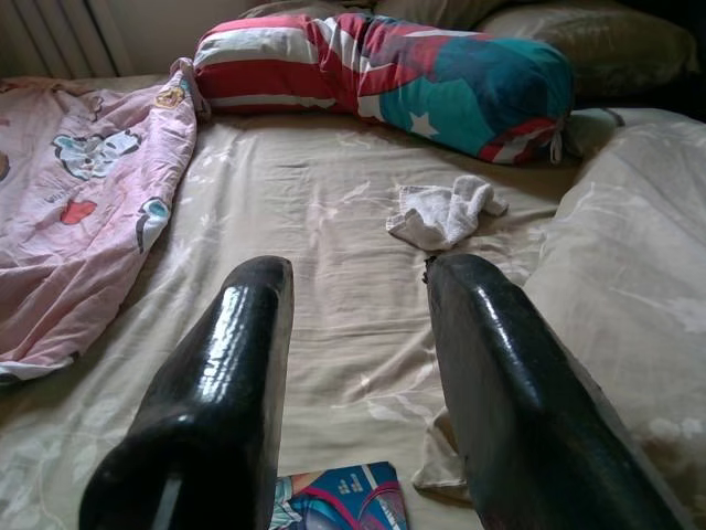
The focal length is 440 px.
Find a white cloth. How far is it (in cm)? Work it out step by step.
Position in the image: (437, 215)
Edges: (387, 224), (506, 204)
Size in pixels = sqrt((506 - 387)**2 + (224 - 204)**2) = 121 px
True size ~ 19.8 cm
Distance = focal length * true size / size in pixels = 440 * 19.8 / 121 = 72.0 cm
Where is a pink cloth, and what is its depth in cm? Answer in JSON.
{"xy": [94, 160], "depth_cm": 88.2}
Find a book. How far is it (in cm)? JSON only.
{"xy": [359, 497], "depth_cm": 36.4}
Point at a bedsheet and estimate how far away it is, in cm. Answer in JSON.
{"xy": [295, 188], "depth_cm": 79.5}
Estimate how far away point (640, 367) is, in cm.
33.7
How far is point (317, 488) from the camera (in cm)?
37.1
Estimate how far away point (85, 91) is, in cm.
116.8
